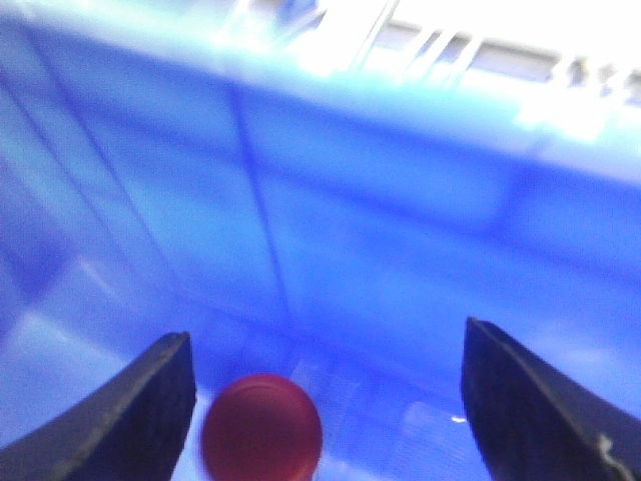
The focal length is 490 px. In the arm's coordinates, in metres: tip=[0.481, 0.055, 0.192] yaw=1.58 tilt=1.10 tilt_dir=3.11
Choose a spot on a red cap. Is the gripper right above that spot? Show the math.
Red cap: at (261, 426)
Where the gripper would land: (317, 445)
Gap right in the picture: about -0.018 m
Gap up in the picture: about 0.005 m
Picture right, in the arm's axes = (cos(yaw), sin(yaw)) = (cos(1.58), sin(1.58)) = (-0.009, 1.000)
Picture up, in the arm's axes = (-sin(yaw), cos(yaw)) = (-1.000, -0.009)
Move = gap right * picture right + gap up * picture up = -0.018 * (-0.009, 1.000) + 0.005 * (-1.000, -0.009) = (-0.005, -0.018) m
Target = tip + move = (0.481, 0.055) + (-0.005, -0.018) = (0.476, 0.037) m
Length of the move = sqrt((-0.005)^2 + (-0.018)^2) = 0.019 m
Lined up (within 0.02 m)? 0.019 < 0.02, so yes
